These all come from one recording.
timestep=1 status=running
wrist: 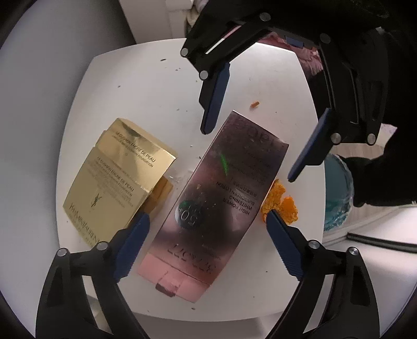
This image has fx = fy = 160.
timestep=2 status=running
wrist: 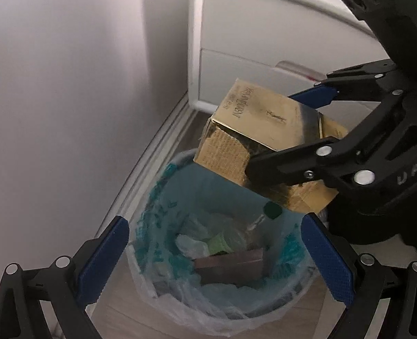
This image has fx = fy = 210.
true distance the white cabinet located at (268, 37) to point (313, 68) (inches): 3.3
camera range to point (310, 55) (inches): 9.8
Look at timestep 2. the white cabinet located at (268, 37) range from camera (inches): 9.8
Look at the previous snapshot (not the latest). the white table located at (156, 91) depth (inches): 6.1
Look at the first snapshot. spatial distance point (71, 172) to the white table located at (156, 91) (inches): 5.5
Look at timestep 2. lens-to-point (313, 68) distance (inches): 10.4
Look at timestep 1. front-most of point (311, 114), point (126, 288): point (126, 288)
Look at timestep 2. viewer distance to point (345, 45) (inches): 8.2
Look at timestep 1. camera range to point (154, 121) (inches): 6.0
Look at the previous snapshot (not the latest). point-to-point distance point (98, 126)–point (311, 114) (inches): 10.2
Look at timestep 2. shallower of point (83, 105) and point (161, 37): point (83, 105)
